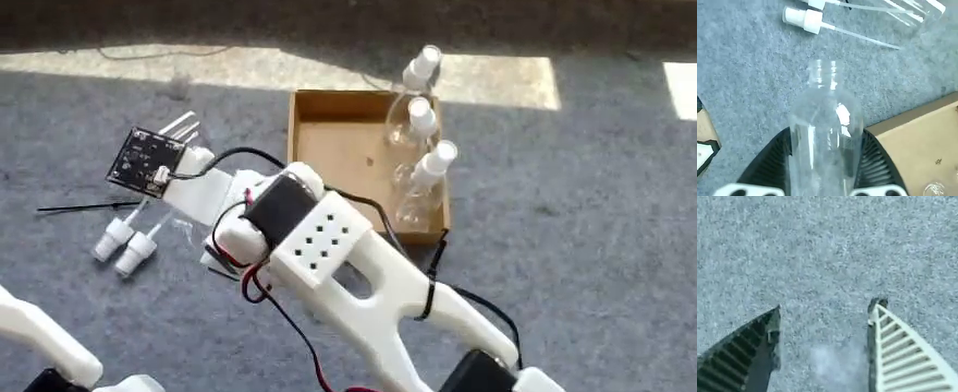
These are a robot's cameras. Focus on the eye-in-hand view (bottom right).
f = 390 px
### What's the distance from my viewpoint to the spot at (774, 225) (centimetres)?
28.3

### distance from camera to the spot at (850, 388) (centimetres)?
25.6

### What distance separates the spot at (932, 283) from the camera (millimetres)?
239

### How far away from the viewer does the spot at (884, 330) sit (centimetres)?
12.1

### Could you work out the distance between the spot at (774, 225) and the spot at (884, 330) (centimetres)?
18.3

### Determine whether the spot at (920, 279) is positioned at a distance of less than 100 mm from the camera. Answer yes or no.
no

